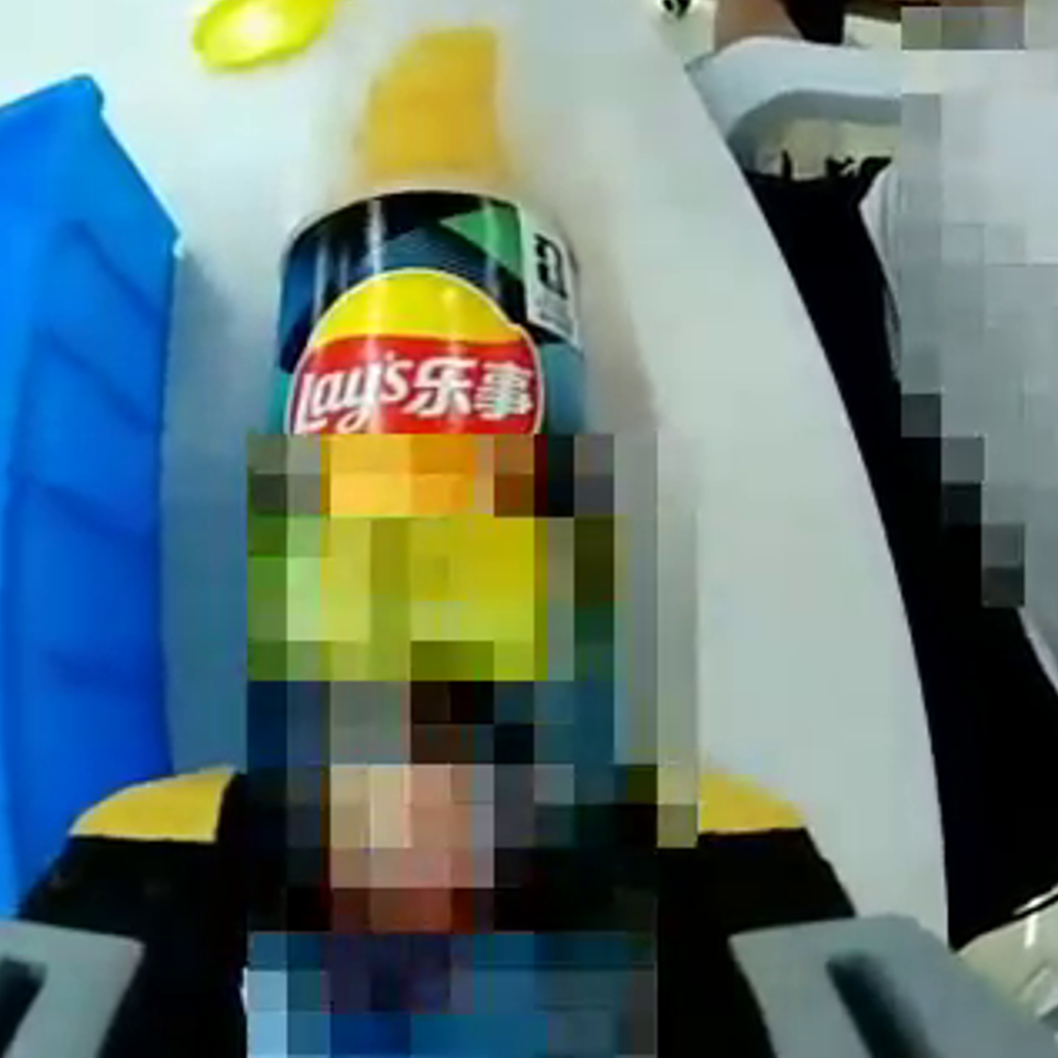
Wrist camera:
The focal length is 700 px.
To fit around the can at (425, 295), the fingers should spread 55 mm.
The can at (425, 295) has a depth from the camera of 116 mm.
